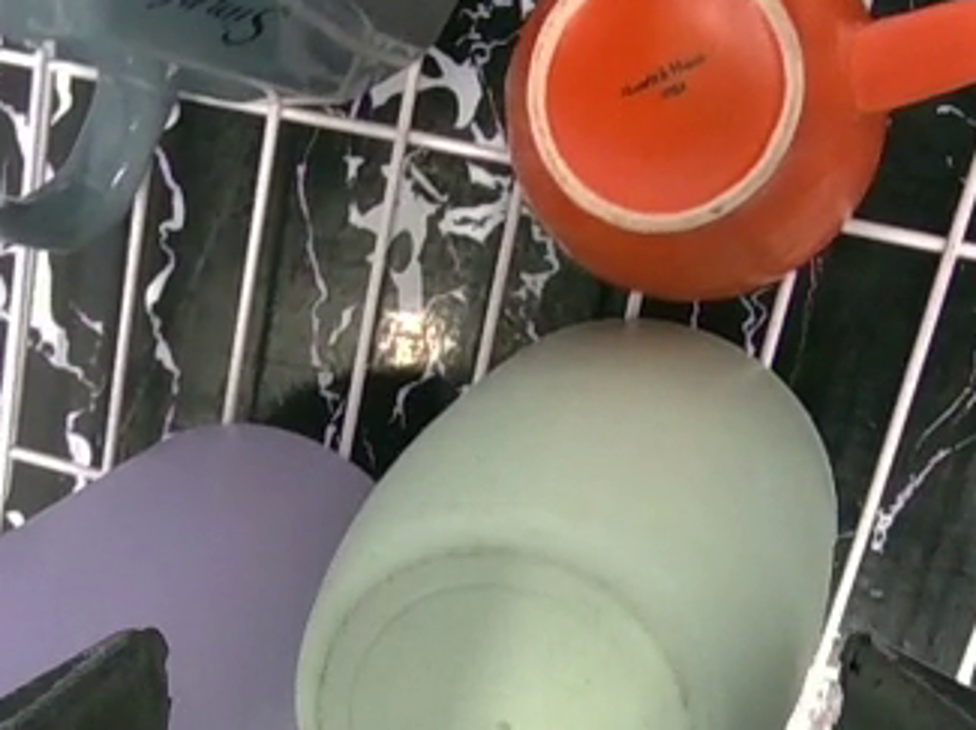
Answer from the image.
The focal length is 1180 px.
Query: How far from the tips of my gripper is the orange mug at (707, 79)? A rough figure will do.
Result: Close to 8 cm.
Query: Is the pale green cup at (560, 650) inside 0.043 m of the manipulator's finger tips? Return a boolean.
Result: True
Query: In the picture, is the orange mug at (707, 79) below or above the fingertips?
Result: The orange mug at (707, 79) appears above the fingertips in the picture.
